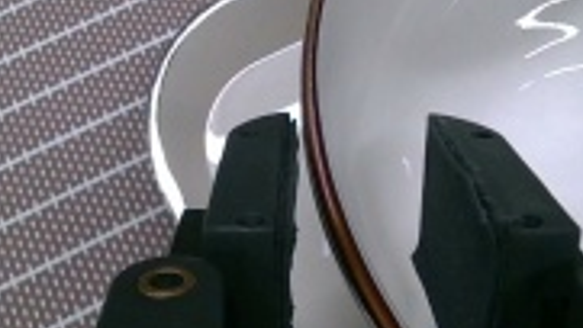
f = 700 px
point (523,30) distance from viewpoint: 12 centimeters
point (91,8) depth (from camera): 17 centimeters
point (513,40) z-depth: 12 centimeters
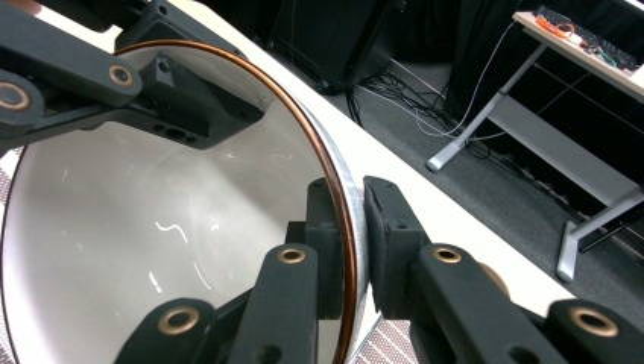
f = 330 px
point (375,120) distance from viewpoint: 181 centimeters
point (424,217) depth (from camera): 36 centimeters
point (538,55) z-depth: 146 centimeters
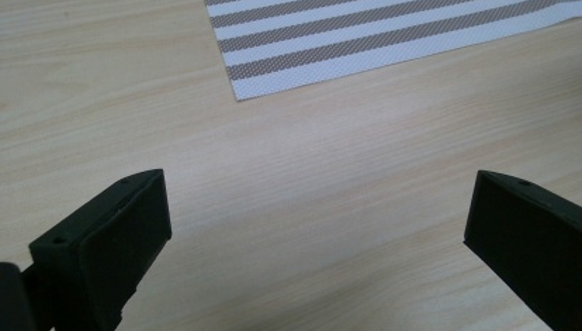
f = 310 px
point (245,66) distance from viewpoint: 18 centimeters
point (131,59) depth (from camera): 18 centimeters
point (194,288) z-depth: 12 centimeters
